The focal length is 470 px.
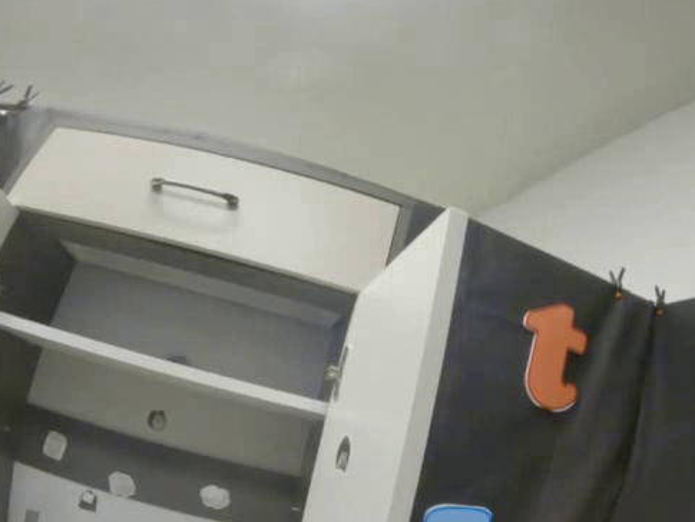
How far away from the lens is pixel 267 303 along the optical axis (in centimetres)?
71.4

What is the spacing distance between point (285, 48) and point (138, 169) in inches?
65.94

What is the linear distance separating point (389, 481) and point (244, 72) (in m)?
2.219

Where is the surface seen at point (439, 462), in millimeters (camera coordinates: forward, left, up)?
(755, -167, -416)

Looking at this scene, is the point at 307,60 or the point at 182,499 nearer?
the point at 182,499

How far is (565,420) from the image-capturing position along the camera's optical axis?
32.87 inches

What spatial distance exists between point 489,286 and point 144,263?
679 millimetres

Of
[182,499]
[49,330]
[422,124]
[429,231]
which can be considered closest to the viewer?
[429,231]

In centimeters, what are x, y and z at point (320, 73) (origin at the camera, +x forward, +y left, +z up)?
(204.5, 14.7, 102.7)

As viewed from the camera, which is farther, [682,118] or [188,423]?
[682,118]

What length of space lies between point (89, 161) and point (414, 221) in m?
0.688

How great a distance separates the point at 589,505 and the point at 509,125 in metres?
2.057

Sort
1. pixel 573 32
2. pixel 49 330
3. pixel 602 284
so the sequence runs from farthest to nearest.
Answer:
pixel 573 32 > pixel 602 284 > pixel 49 330

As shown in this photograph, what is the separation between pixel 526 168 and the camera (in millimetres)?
2492

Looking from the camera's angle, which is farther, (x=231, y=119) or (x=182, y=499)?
(x=231, y=119)

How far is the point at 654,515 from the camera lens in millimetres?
651

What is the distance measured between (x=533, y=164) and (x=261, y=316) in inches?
86.52

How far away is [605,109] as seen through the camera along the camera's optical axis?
194.0 centimetres

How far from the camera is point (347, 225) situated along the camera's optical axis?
0.585 meters

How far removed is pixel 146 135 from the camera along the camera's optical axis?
575 millimetres

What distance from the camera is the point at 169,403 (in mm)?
678

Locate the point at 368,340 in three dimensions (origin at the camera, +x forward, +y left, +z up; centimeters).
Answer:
(42.1, -2.0, -8.4)

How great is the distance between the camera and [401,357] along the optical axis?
31.1 cm
